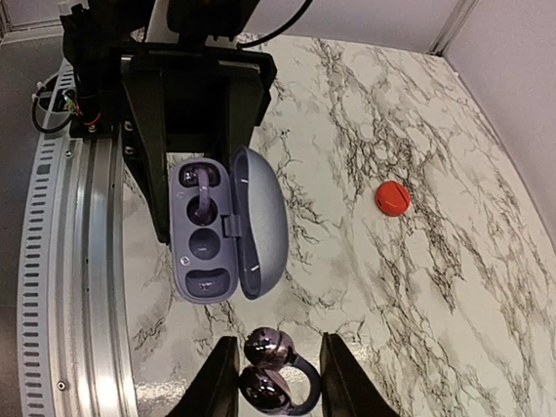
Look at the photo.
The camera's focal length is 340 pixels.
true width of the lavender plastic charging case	4.7 cm.
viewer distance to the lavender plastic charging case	13.5 cm.
